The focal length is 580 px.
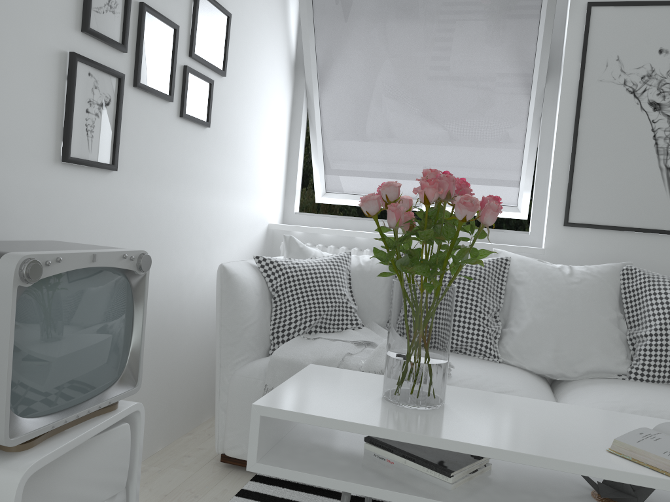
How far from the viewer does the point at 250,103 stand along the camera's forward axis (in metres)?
2.78

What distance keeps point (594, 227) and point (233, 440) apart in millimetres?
1916

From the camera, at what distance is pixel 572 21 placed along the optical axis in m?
2.79

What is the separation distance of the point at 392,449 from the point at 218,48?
1772 millimetres

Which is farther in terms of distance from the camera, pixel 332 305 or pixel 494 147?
pixel 494 147

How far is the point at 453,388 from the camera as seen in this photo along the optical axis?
1.65 meters

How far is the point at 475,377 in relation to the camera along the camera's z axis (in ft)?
6.75

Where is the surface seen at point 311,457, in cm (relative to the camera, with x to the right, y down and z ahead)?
(-6, 51, 142)

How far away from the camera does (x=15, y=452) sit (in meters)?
1.08

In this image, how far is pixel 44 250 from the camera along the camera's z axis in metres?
1.14

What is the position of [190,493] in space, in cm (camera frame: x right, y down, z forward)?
(-49, 82, 196)

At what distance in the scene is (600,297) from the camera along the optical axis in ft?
7.68

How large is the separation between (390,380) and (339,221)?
1.88 metres

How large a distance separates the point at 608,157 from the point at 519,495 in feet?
6.46

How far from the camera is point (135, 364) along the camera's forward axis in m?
1.40

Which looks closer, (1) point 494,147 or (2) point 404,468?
(2) point 404,468

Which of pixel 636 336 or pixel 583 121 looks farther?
pixel 583 121

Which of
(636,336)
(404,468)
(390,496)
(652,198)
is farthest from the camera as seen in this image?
(652,198)

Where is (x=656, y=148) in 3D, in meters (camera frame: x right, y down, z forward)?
(1.50, -0.48, 2.70)

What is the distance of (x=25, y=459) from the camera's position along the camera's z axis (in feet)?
3.47

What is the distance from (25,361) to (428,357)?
2.88 feet

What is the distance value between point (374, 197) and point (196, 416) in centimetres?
161

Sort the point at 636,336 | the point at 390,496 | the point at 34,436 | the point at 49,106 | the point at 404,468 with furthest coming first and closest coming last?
the point at 636,336 > the point at 49,106 > the point at 404,468 > the point at 390,496 > the point at 34,436
